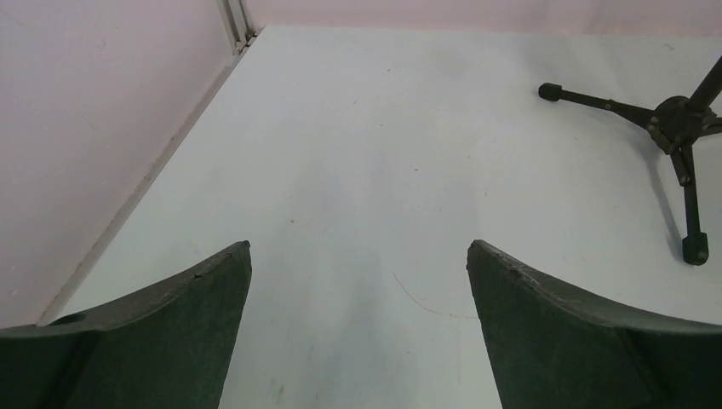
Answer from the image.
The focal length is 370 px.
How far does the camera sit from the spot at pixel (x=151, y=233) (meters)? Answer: Roughly 0.297 meters.
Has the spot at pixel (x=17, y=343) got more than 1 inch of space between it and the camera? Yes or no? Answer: yes
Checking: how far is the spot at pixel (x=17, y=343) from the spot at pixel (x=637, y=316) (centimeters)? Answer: 10.5 centimeters
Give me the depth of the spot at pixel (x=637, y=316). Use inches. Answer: 2.9 inches.
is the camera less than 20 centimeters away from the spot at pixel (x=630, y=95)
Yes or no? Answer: no
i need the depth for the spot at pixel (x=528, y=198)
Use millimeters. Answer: Somewhere near 300 millimeters.
